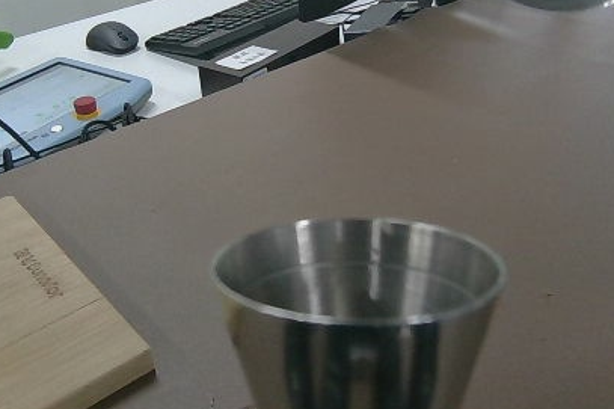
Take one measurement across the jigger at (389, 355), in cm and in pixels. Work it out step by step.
Actual span ≈ 5.3 cm
Opposite edges: (239, 355), (475, 355)
Span in pixels = 475 - 239 = 236 px
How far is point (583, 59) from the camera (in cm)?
81.5
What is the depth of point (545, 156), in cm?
62.6
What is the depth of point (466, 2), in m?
1.042
